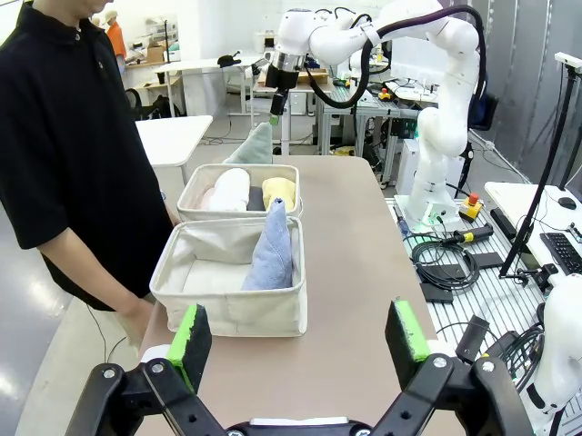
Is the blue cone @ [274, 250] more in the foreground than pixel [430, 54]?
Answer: yes
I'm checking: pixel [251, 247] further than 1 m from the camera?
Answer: no
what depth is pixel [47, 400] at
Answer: roughly 114.6 cm
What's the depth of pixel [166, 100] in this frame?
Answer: roughly 367.1 cm
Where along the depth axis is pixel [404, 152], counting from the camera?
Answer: roughly 248.1 cm
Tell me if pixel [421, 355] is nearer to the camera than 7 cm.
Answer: no
